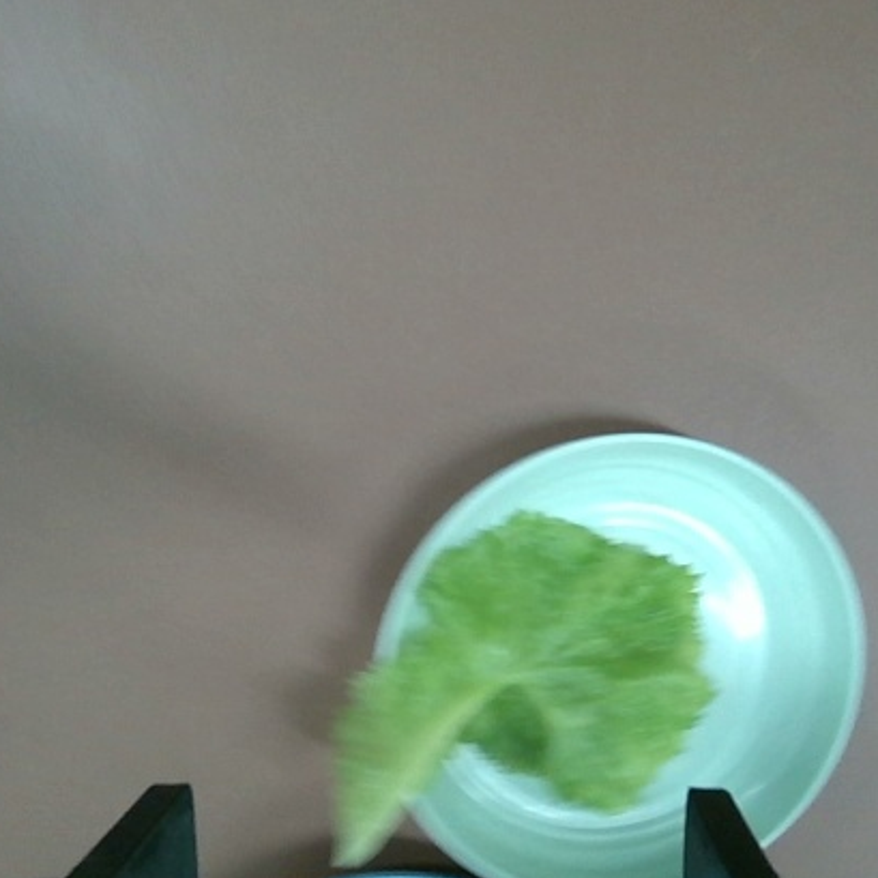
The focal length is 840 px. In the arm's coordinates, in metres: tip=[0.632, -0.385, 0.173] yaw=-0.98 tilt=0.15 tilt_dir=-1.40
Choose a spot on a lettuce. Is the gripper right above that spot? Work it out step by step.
Lettuce: pixel (561, 664)
Where the gripper would land: (407, 618)
Gap right in the image: about 0.062 m
Gap up in the image: about -0.022 m
Image right, in the arm's axes = (cos(yaw), sin(yaw)) = (cos(-0.98), sin(-0.98)) = (0.557, -0.830)
Image up, in the arm's axes = (-sin(yaw), cos(yaw)) = (0.830, 0.557)
Move = gap right * image right + gap up * image up = 0.062 * (0.557, -0.830) + (-0.022) * (0.830, 0.557) = (0.016, -0.064) m
Target = tip + move = (0.632, -0.385) + (0.016, -0.064) = (0.648, -0.449) m
Distance to move = sqrt(0.016^2 + (-0.064)^2) = 0.066 m
Lined up (within 0.02 m)? 0.066 >= 0.02, so no
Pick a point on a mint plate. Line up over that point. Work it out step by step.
Mint plate: pixel (786, 619)
Where the gripper would land: (407, 618)
Gap right in the image: about 0.159 m
Gap up in the image: about -0.009 m
Image right, in the arm's axes = (cos(yaw), sin(yaw)) = (cos(-0.98), sin(-0.98)) = (0.557, -0.830)
Image up, in the arm's axes = (-sin(yaw), cos(yaw)) = (0.830, 0.557)
Move = gap right * image right + gap up * image up = 0.159 * (0.557, -0.830) + (-0.009) * (0.830, 0.557) = (0.081, -0.137) m
Target = tip + move = (0.632, -0.385) + (0.081, -0.137) = (0.713, -0.522) m
Distance to move = sqrt(0.081^2 + (-0.137)^2) = 0.159 m
Lined up before moving (within 0.02 m)? 0.159 >= 0.02, so no
